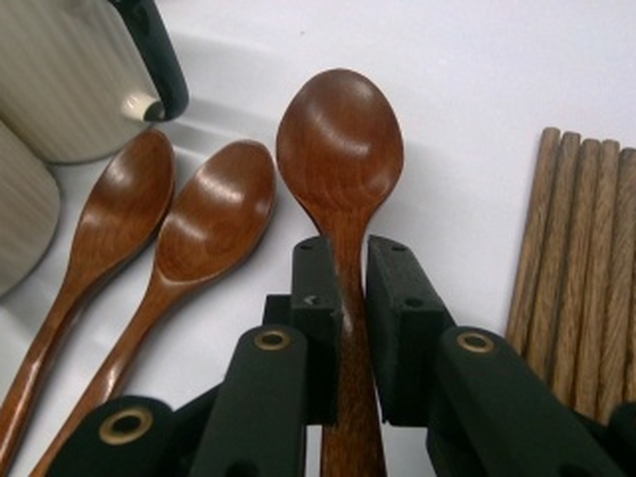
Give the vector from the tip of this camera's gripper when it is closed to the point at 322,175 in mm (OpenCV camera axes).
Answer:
(-4, -27, 32)

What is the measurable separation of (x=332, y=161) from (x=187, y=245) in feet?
0.217

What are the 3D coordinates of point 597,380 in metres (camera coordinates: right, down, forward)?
(0.084, 0.043, 0.132)

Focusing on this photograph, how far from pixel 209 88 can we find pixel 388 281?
0.187 metres

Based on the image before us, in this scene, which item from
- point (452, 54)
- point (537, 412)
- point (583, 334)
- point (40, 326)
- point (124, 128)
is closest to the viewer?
point (537, 412)

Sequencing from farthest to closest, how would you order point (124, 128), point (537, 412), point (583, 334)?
point (124, 128) → point (583, 334) → point (537, 412)

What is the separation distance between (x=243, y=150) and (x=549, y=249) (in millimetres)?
122

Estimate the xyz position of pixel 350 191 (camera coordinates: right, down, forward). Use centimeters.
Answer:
(1.0, -1.5, 13.9)

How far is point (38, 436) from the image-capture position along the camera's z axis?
5.68 inches

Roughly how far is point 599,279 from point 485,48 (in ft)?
0.442

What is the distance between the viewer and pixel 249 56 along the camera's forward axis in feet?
0.790

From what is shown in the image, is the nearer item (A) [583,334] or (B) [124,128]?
(A) [583,334]

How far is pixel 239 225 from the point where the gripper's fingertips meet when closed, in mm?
67

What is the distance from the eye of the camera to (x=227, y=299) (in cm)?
16.3

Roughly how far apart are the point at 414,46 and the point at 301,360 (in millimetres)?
211

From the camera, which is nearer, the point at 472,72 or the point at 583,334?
the point at 583,334

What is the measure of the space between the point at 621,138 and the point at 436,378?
0.553ft

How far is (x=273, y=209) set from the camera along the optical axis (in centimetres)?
18.3

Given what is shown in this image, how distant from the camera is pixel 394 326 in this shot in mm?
75

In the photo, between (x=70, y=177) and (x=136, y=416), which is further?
(x=70, y=177)

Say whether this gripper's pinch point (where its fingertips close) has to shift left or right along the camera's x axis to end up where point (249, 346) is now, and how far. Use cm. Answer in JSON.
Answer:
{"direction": "left", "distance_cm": 1.6}

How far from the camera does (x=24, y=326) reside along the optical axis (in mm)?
167

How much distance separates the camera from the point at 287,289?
0.533ft

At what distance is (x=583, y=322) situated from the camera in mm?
141

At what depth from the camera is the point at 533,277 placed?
0.150m

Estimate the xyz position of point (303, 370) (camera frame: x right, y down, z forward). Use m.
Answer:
(-0.002, 0.019, 0.062)

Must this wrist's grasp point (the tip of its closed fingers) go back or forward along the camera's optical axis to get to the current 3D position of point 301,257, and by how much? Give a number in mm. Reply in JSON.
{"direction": "back", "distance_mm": 19}
